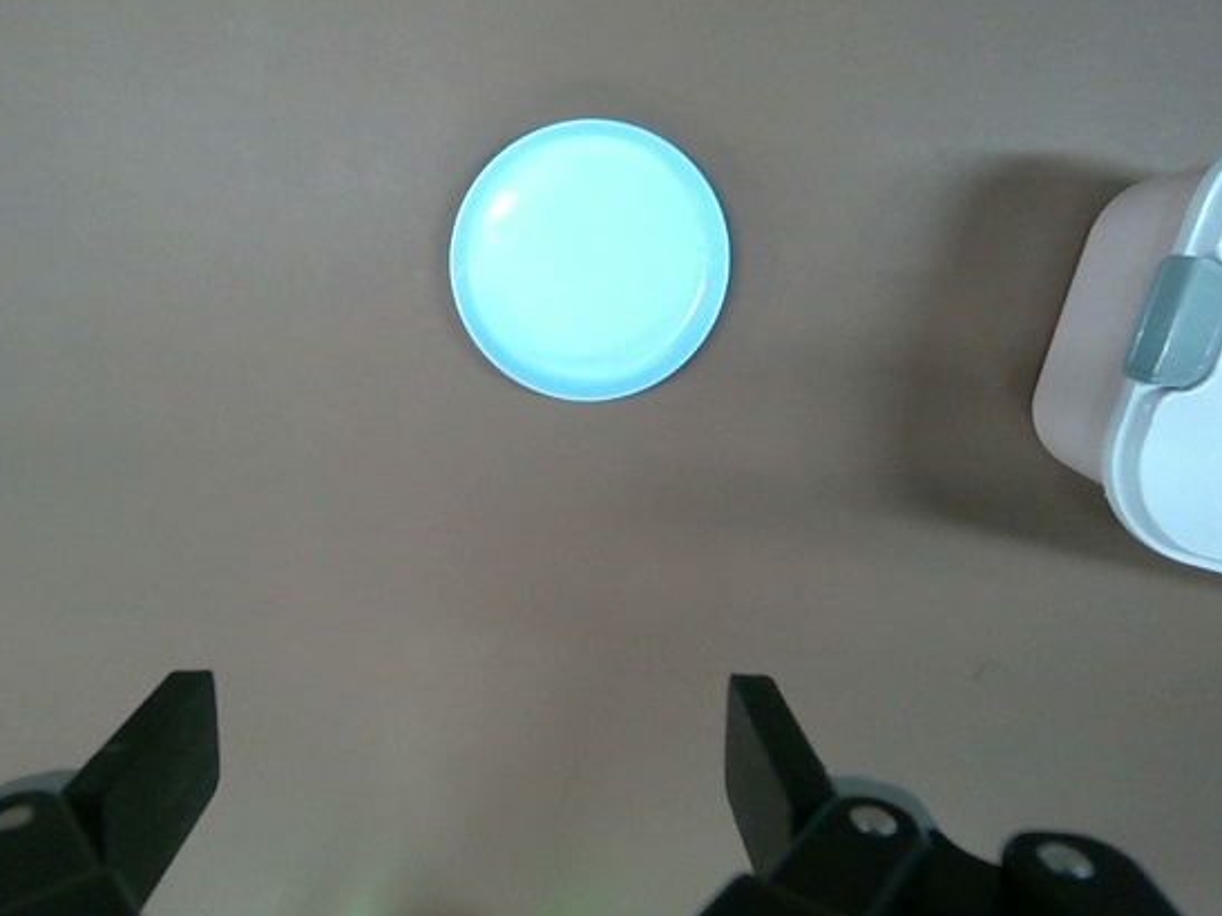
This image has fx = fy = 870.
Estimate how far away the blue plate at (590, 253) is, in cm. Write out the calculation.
True size ≈ 18.7 cm
Opposite edges: (492, 161), (690, 359)
Size in pixels = √((690 - 492)² + (359 - 161)²) = 280 px
Depth = focal length · true size / size in pixels = 870 · 18.7 / 280 = 58.1 cm
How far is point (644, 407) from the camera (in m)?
0.610
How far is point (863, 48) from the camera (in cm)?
56.1
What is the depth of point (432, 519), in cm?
63.3
